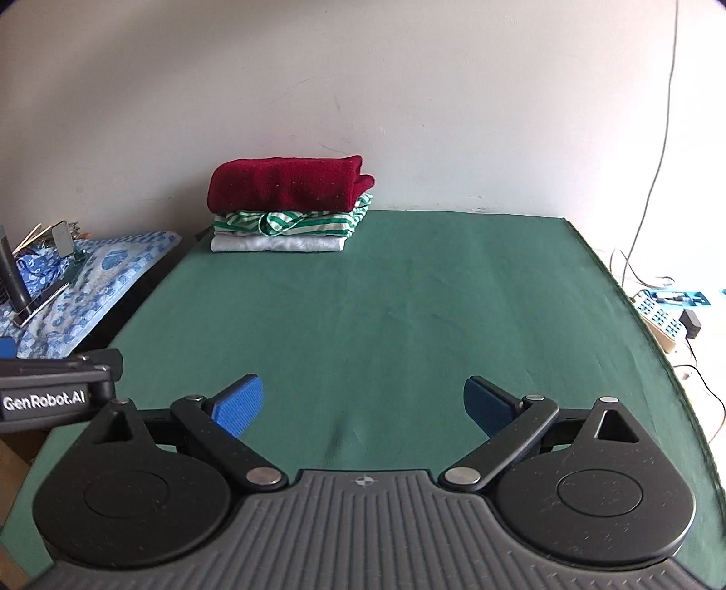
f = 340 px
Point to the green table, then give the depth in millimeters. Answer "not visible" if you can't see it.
408,318, 450 mm
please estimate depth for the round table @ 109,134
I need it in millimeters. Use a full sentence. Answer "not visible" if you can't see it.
not visible
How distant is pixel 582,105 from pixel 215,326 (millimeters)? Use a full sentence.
The actual distance between pixel 215,326 and pixel 582,105 is close to 825 mm.
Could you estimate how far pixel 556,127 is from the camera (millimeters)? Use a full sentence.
The estimated depth of pixel 556,127 from the camera is 578 mm.
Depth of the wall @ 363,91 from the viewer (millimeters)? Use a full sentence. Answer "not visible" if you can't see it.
The depth of the wall @ 363,91 is 600 mm.
